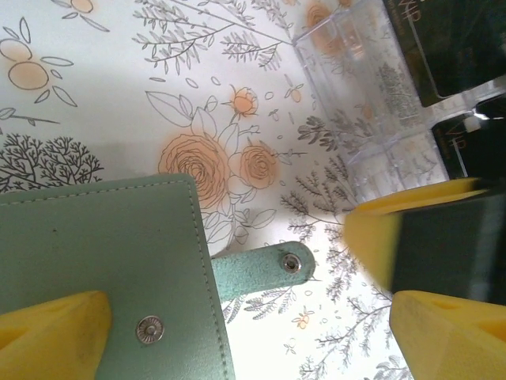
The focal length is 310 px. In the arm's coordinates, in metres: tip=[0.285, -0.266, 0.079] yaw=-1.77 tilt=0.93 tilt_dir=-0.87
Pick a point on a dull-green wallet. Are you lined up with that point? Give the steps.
Dull-green wallet: at (127, 239)
Where the gripper would land if lowered vertically: (222, 297)
Offset right in the image ≈ -0.032 m
Offset up in the image ≈ 0.020 m
Image right, in the arm's axes = (cos(yaw), sin(yaw)) = (cos(-1.77), sin(-1.77)) = (-0.198, -0.980)
Image up, in the arm's axes = (-sin(yaw), cos(yaw)) = (0.980, -0.198)
Move = offset right · image right + offset up · image up = -0.032 · (-0.198, -0.980) + 0.020 · (0.980, -0.198) = (0.026, 0.027) m
Goal = tip + move = (0.285, -0.266) + (0.026, 0.027) = (0.311, -0.239) m
Distance to move = √(0.026² + 0.027²) = 0.037 m
Lined up (within 0.02 m)? 0.037 ≥ 0.02, so no
